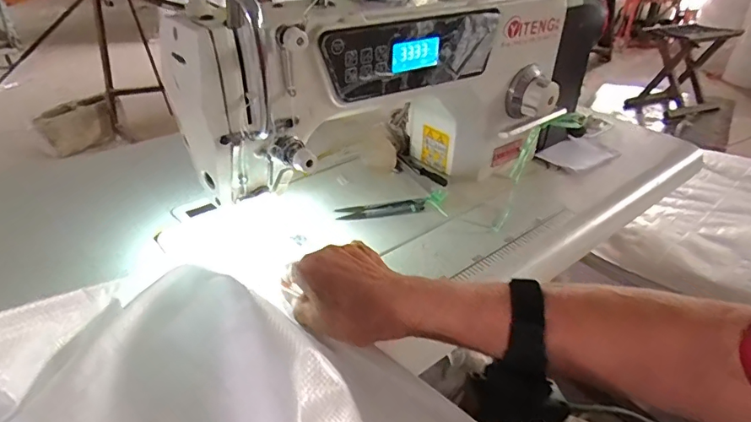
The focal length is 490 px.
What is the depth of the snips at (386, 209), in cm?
54.8
